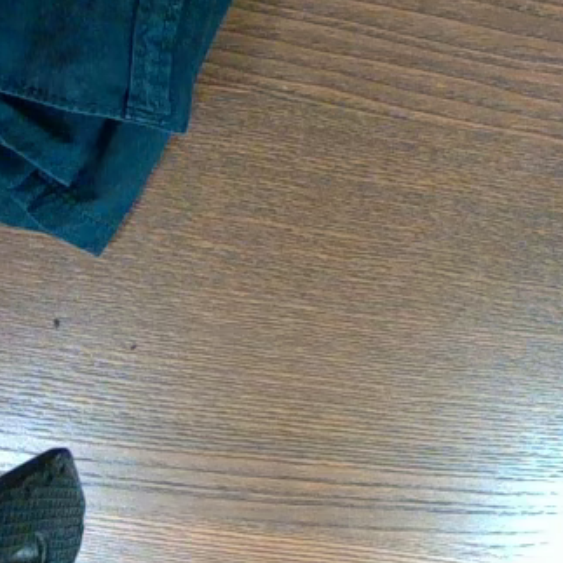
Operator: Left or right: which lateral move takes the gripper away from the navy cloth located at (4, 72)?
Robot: right
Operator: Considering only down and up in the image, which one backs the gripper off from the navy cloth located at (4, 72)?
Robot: down
